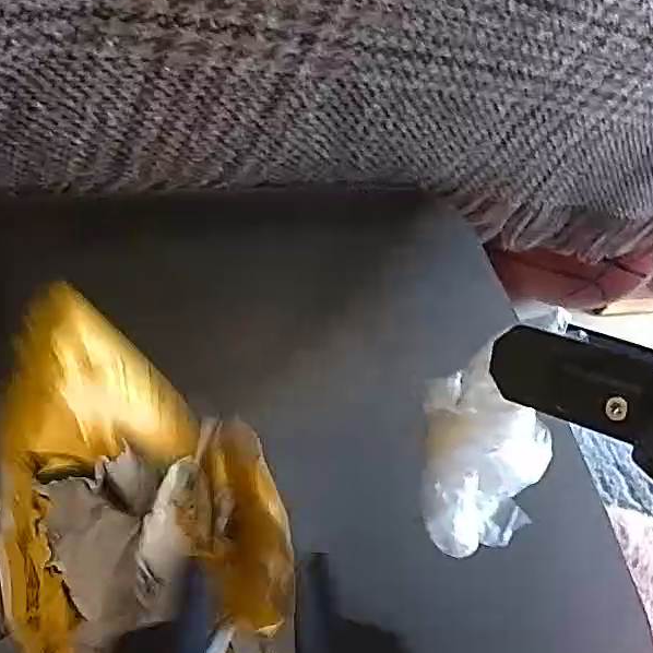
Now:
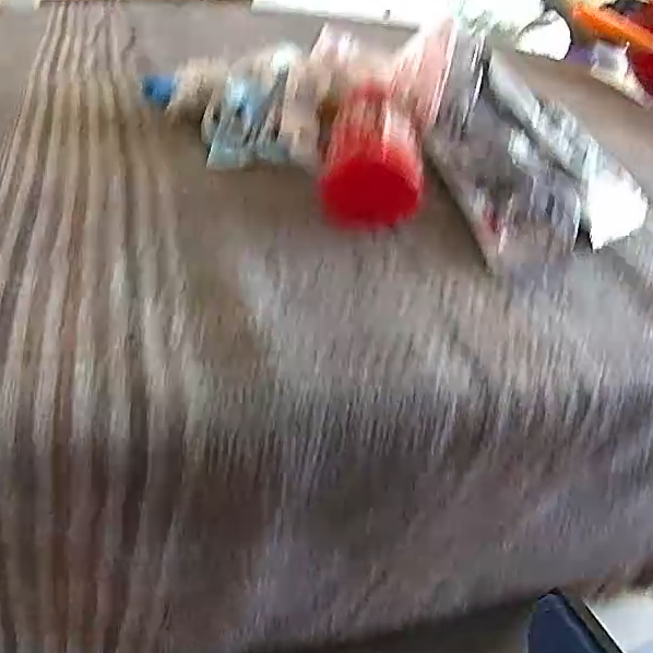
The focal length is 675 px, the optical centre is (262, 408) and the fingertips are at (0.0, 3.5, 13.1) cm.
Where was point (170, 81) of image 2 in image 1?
out of view
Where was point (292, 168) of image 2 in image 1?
out of view
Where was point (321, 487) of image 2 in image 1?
out of view
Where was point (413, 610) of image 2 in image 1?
[236, 132]
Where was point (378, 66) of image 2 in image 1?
out of view
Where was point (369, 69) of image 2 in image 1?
out of view
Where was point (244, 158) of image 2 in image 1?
out of view
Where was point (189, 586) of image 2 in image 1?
out of view
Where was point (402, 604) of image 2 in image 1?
[216, 103]
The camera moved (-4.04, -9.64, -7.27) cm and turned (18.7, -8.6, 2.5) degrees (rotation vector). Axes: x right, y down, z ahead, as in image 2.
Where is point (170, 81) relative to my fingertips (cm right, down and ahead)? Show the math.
Match in image 1: out of view, so can't triangulate
Depth ≈ 27.0 cm
Right of the camera ≈ -4.0 cm
Down from the camera ≈ -14.4 cm
From the fingertips = (right, down, depth) − fingertips = (-4.0, -14.4, 27.0) − (0.0, 3.5, 13.1) = (-4.0, -17.9, 13.9) cm
Between the fingers? no
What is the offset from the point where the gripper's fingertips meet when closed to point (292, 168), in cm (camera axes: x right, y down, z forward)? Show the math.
Match in image 1: out of view, so can't triangulate
Depth ≈ 25.2 cm
Right of the camera ≈ 1.2 cm
Down from the camera ≈ -9.4 cm
From the fingertips = (right, down, depth) − fingertips = (1.2, -9.4, 25.2) − (0.0, 3.5, 13.1) = (1.2, -12.9, 12.1) cm
Between the fingers? no
